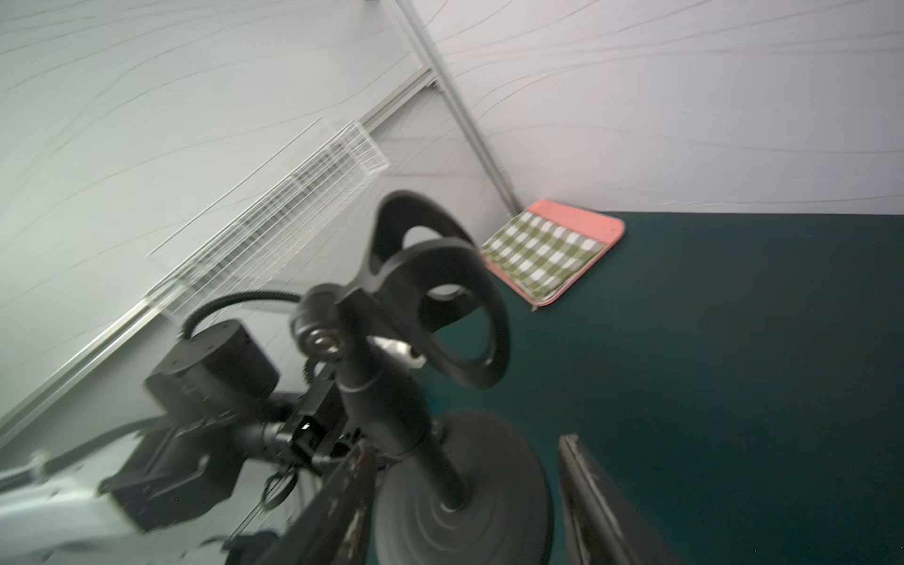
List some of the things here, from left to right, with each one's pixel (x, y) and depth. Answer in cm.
- white wire rack: [246, 254]; 58.6 cm
- green checkered pouch: [539, 254]; 65.2 cm

